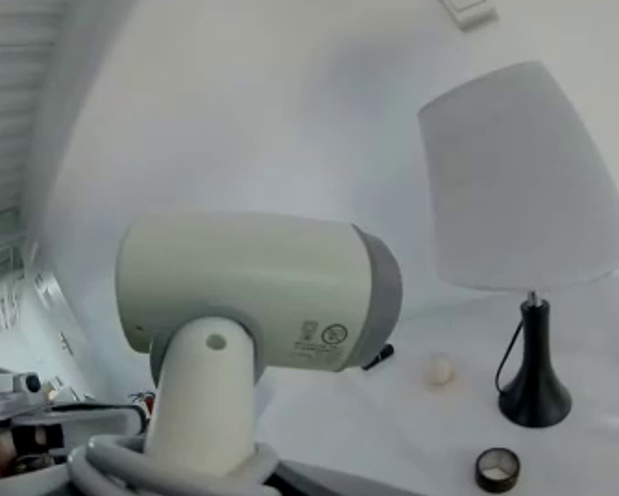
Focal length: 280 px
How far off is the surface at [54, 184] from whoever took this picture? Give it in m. 1.41m
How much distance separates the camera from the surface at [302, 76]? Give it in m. 0.71m
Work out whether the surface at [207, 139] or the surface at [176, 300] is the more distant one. The surface at [207, 139]
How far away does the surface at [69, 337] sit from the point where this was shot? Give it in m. 2.17m
